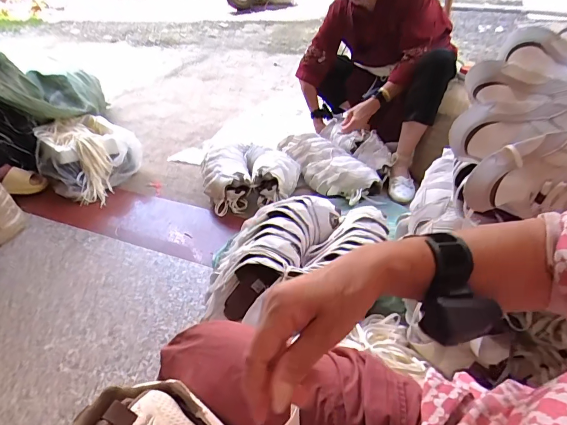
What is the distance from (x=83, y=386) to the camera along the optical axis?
883 mm

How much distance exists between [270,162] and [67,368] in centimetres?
82.8

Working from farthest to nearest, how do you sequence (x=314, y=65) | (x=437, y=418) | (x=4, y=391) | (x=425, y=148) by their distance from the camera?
(x=314, y=65), (x=425, y=148), (x=4, y=391), (x=437, y=418)

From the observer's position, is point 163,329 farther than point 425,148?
No

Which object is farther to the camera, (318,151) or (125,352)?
(318,151)

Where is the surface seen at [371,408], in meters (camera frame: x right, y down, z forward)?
(0.081, 0.182, 0.356)

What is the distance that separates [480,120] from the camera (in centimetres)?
57.7

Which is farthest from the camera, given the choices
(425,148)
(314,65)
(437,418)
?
(314,65)

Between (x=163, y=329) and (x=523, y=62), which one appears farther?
(x=163, y=329)

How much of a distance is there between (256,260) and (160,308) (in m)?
0.317

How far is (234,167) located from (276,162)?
14.9 centimetres

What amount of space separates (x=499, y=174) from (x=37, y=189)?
1577 millimetres

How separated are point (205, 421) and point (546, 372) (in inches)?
25.76

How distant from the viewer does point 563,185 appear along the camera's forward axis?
506 millimetres

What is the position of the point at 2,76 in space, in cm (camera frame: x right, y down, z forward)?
(-98.0, -47.7, 136.2)

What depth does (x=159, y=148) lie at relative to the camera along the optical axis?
1.912 metres

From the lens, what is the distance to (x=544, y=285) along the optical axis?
1.144 feet

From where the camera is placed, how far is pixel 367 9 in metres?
1.615

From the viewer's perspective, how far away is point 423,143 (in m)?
1.437

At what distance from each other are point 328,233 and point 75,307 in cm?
71.9

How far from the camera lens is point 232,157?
1.422 m

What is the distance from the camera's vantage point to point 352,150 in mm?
1606

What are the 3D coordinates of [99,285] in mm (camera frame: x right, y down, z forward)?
(-526, 210, 1114)
